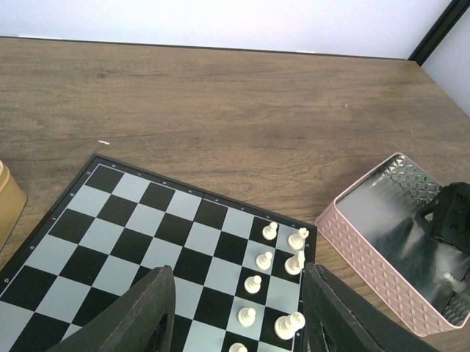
**Question:** Is the cream-white pawn at <294, 264> still farther away than 8 cm along the line the tool tip is pointing?
A: No B: Yes
**Answer:** B

**Question:** Checking alignment with the cream-white pawn at <294, 264>: does the arm go left or right?
A: right B: left
**Answer:** A

**Question:** Distance from the jaw tips to the board at <125, 220> along the approach axis?
A: 28.4 cm B: 18.3 cm
**Answer:** B

**Question:** If the gripper moves 16 cm in the direction it points, is it still short of the pink-rimmed metal tray at <369, 225>, or not?
A: Yes B: No
**Answer:** A

**Question:** Give the lateral move that would center the gripper on the pink-rimmed metal tray at <369, 225>.
A: left by 17.4 cm B: right by 17.4 cm
**Answer:** B

**Question:** Give the horizontal offset in the image from the fingertips to the board at <125, 220>.
A: right by 11.9 cm B: left by 11.9 cm
**Answer:** B

